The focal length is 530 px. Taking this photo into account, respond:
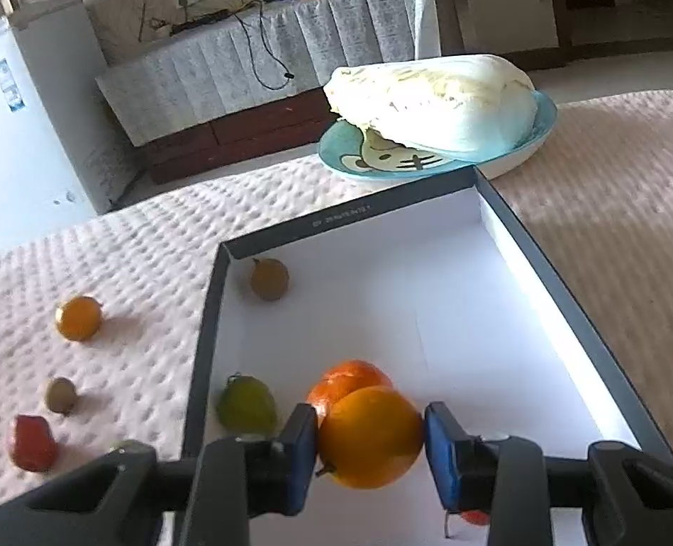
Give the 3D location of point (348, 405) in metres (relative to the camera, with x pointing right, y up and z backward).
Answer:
(0.003, -0.035, -0.137)

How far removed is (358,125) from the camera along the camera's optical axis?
46.6cm

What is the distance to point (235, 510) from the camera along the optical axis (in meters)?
0.070

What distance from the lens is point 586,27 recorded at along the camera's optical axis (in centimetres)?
214.8

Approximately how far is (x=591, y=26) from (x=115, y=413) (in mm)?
2641

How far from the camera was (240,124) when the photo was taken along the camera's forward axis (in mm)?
1783

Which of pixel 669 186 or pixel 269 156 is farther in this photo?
pixel 269 156

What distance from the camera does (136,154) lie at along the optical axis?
206.2 cm

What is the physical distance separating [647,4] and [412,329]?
324.8 cm

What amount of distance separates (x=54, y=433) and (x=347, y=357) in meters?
0.202

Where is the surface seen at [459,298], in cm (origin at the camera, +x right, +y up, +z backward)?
(6.9, -1.4, -28.9)

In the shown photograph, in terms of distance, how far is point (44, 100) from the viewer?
1539mm

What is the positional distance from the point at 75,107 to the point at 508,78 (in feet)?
5.926

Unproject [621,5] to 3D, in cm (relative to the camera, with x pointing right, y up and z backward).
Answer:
(167.5, 163.0, -252.2)

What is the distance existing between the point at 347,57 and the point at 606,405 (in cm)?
162.1

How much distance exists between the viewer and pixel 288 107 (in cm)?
173.0

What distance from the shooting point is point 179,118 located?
1.796 meters

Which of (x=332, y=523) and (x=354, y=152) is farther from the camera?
(x=354, y=152)

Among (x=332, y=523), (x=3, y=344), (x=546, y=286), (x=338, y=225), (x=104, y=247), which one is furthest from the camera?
(x=104, y=247)

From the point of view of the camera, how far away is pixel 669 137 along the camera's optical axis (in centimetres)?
36.6

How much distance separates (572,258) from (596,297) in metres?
0.038

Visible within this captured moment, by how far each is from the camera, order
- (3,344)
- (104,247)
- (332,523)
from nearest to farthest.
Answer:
(332,523) → (3,344) → (104,247)

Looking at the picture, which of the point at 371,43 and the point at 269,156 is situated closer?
the point at 371,43
